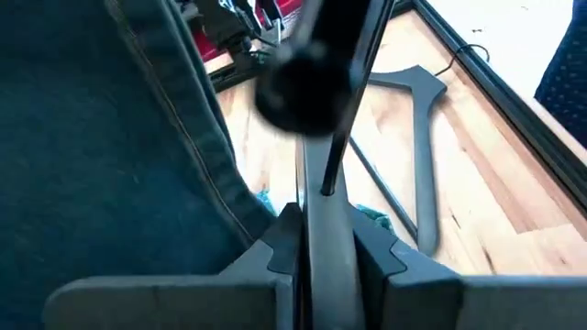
the depth at the spot at pixel (404, 166), in inches? Roughly is fine. Number only. -> 15
What distance separates the spot at pixel (487, 55) from the spot at pixel (303, 60), in inches? Roughly is fine. Number only. -> 18
What distance is the spot at pixel (577, 225) from the camera at, in inches? Roughly is fine. Number only. -> 10
Which of the two, the spot at pixel (359, 152) or the spot at pixel (303, 60), is further from the camera? -> spot at pixel (359, 152)
Compare the spot at pixel (487, 55) with the spot at pixel (389, 224): which one is closer to the camera? -> spot at pixel (389, 224)
Find the distance between the spot at pixel (389, 224) and the spot at pixel (431, 264). In inches, please. Roughly is fine. Number only. -> 10
Estimate how far the spot at pixel (359, 152) lies from the spot at pixel (404, 166) in the physical scene. In inches, please. Roughly is fine. Number only. -> 3
